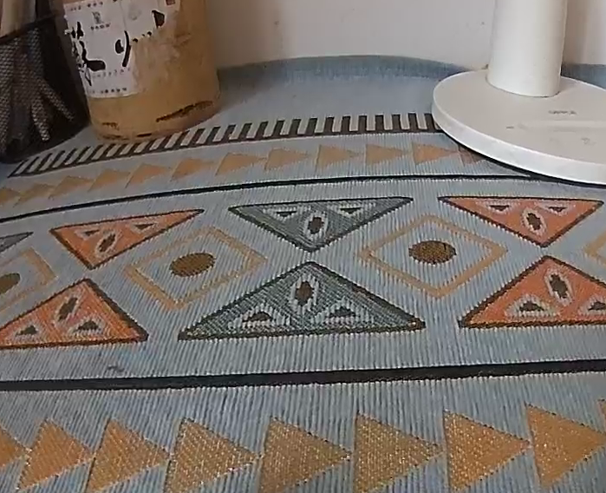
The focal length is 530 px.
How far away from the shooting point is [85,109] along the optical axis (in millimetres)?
395

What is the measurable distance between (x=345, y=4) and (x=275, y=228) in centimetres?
22.9

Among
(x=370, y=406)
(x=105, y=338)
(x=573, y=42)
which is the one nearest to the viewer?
(x=370, y=406)

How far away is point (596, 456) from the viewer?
130 millimetres

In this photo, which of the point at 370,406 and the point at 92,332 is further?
the point at 92,332

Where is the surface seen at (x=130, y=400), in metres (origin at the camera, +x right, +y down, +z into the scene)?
(-0.058, 0.049, 0.166)

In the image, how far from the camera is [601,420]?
14.0 centimetres

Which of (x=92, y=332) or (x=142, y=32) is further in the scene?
(x=142, y=32)

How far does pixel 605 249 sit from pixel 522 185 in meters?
0.06

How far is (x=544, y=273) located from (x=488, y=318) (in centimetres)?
3.9

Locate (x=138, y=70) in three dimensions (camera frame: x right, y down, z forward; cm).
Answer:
(-10.4, -11.6, 31.7)

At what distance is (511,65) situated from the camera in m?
0.32

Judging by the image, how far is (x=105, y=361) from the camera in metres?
0.18

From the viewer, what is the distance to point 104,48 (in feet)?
1.01

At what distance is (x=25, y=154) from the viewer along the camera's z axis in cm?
36.6

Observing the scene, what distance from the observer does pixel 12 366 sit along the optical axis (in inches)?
7.30

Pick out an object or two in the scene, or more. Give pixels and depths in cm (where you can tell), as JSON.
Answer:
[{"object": "cardboard pen pot", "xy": [140, 42], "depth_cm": 30.9}, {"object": "black mesh pen cup", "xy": [23, 86]}, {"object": "patterned mat", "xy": [340, 342], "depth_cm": 17.8}]

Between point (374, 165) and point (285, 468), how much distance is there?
7.13 inches
